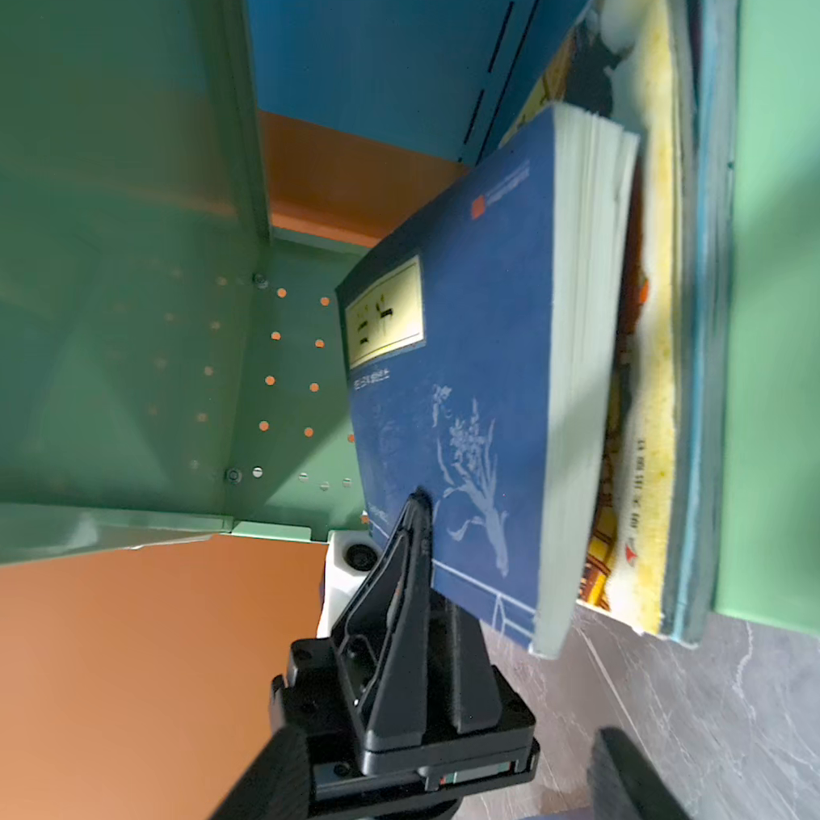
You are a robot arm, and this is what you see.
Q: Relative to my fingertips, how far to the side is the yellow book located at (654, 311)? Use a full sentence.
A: The lateral offset of the yellow book located at (654, 311) from the gripper fingertips is 6 centimetres right.
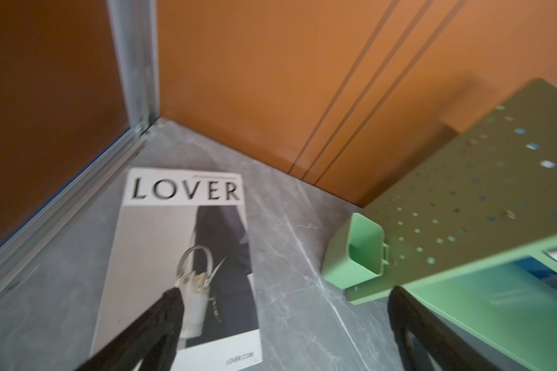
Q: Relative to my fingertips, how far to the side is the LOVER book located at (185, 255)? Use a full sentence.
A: The lateral offset of the LOVER book located at (185, 255) from the gripper fingertips is 13 centimetres left.
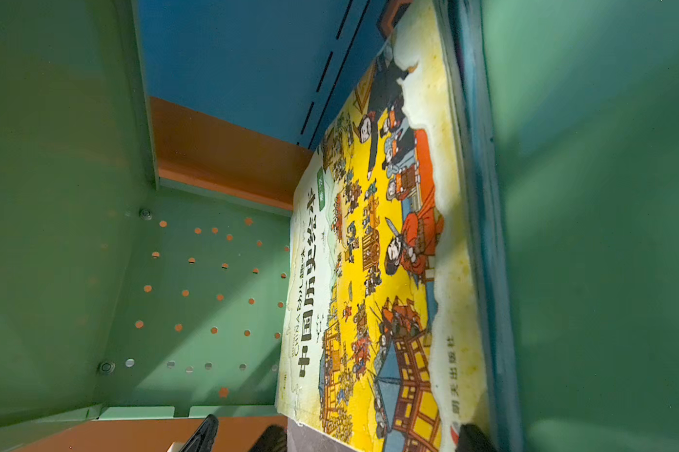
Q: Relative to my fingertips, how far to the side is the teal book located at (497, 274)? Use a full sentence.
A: The lateral offset of the teal book located at (497, 274) from the gripper fingertips is 4 centimetres right.
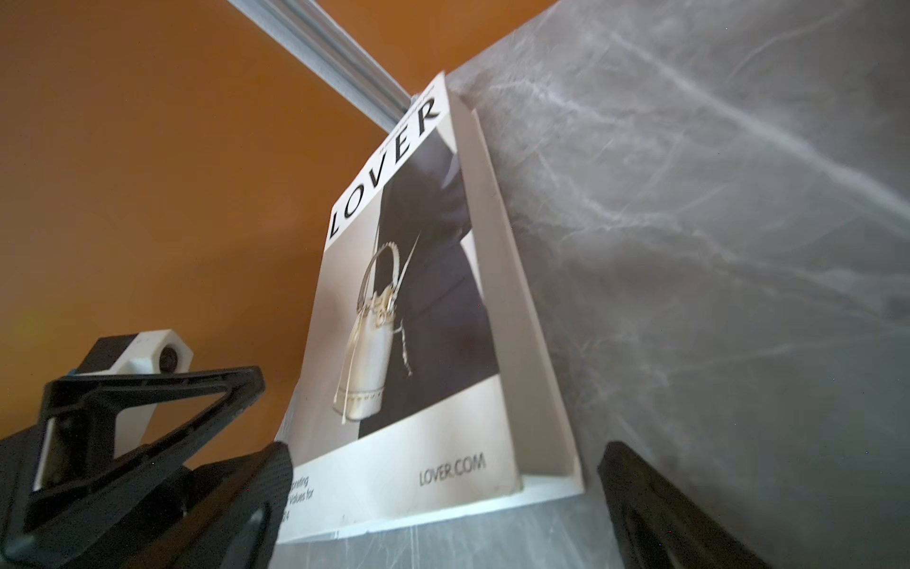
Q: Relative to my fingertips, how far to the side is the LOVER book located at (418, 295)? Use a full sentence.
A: The lateral offset of the LOVER book located at (418, 295) from the gripper fingertips is 1 centimetre left.
